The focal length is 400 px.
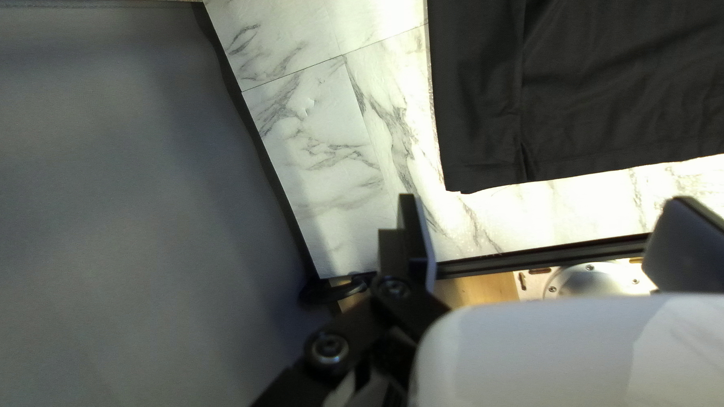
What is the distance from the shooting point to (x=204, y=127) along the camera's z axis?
0.534m

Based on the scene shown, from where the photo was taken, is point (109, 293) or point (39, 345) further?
point (109, 293)

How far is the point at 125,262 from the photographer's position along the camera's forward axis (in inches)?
16.03

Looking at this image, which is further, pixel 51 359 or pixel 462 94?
pixel 462 94

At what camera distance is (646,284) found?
0.528 metres

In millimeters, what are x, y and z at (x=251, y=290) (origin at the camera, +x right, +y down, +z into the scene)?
(-154, 104, 565)

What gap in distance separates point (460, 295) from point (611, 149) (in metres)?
0.277

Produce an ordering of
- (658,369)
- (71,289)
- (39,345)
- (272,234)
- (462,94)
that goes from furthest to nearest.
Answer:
(272,234), (462,94), (71,289), (39,345), (658,369)

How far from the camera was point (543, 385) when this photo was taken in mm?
67

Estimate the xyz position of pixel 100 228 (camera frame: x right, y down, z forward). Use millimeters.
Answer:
(-250, 13, 391)

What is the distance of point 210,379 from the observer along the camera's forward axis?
0.475 meters

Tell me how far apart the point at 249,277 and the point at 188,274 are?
10.2 cm

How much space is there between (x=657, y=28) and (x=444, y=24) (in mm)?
209

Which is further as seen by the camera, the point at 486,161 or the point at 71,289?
the point at 486,161

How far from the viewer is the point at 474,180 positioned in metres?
0.519

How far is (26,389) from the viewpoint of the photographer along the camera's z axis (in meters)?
0.316

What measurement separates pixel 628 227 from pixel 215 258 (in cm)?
50.6

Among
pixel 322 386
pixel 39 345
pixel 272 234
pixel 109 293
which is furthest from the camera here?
pixel 272 234

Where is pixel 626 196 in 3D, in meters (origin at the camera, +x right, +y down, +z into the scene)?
(0.307, -0.021, 0.486)

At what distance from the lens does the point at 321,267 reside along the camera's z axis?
65.9 centimetres

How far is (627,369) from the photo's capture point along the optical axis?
0.225 feet

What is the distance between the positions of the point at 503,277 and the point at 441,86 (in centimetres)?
27.2

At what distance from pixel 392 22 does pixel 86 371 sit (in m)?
0.464
